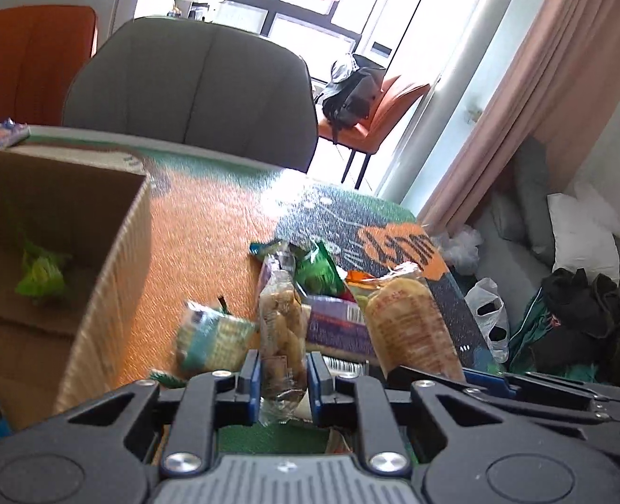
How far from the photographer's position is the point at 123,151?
0.404 meters

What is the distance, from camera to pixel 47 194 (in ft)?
0.658

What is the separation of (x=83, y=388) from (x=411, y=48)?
246.9cm

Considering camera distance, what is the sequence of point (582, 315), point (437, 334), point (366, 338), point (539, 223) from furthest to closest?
point (539, 223)
point (582, 315)
point (366, 338)
point (437, 334)

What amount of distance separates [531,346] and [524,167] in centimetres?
102.3

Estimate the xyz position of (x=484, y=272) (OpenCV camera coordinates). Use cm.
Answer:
(95.8, 9.7, 176.3)

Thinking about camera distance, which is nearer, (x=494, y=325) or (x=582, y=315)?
(x=582, y=315)

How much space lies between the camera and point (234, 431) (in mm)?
209

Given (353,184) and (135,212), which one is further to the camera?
(353,184)

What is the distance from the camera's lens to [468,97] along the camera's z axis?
162.8 cm

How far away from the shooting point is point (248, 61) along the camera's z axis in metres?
0.596

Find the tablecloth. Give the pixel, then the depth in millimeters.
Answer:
(290, 192), 473 millimeters

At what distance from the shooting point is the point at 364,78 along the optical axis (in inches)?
66.58

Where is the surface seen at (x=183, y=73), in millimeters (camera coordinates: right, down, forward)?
(-231, -343, 577)

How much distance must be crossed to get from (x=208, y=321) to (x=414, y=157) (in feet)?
6.000

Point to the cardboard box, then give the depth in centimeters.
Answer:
(100, 300), 13.3 centimeters

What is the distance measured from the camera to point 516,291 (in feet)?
5.031

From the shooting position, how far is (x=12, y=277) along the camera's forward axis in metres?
0.203

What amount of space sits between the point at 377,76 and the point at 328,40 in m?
1.415

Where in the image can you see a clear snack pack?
(282,332)
